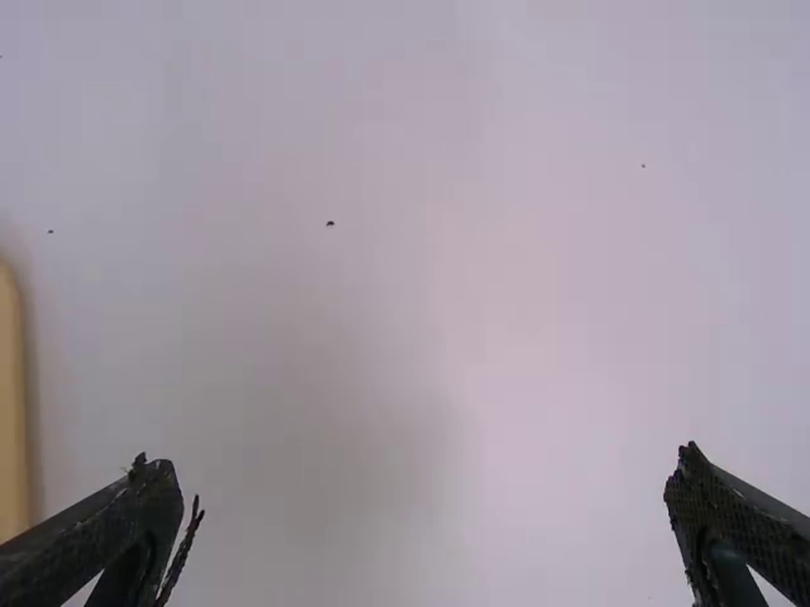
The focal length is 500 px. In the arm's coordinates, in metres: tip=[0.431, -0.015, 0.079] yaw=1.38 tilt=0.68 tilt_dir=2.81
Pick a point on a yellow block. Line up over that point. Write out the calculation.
Yellow block: at (15, 433)
Spot straight below the gripper: (387, 449)
Error right in the image ≈ -0.137 m
Error up in the image ≈ 0.007 m
Image right, in the arm's axes = (cos(yaw), sin(yaw)) = (cos(1.38), sin(1.38)) = (0.190, 0.982)
Image up, in the arm's axes = (-sin(yaw), cos(yaw)) = (-0.982, 0.190)
Move = error right × image right + error up × image up = -0.137 × (0.190, 0.982) + 0.007 × (-0.982, 0.190) = (-0.033, -0.133) m
Goal = tip + move = (0.431, -0.015) + (-0.033, -0.133) = (0.398, -0.148) m
Distance to move = √((-0.033)² + (-0.133)²) = 0.137 m
Lined up already (within 0.02 m)? 0.137 ≥ 0.02, so no
